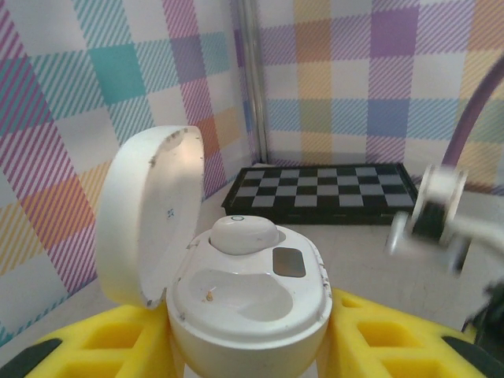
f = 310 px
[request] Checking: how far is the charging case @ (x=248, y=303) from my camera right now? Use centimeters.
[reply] about 6.7cm
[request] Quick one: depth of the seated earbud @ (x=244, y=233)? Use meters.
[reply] about 0.085m
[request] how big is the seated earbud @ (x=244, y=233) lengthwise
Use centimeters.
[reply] about 2.0cm
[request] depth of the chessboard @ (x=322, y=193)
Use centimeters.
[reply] about 59.0cm
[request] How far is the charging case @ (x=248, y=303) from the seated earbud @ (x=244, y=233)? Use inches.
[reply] about 0.9in
